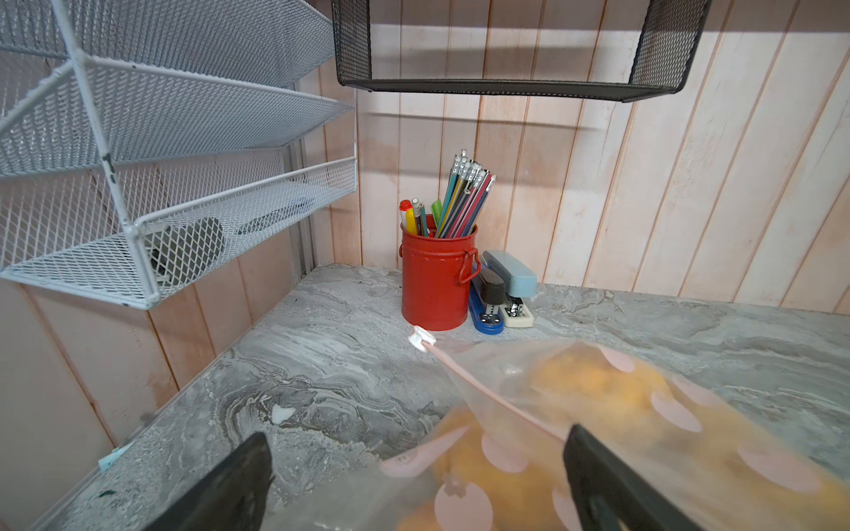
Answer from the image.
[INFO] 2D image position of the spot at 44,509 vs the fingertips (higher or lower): lower
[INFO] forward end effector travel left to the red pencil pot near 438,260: 9 in
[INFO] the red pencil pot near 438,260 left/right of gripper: right
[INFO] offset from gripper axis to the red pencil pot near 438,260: right: 1 in; down: 2 in
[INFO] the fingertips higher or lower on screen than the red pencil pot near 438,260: lower
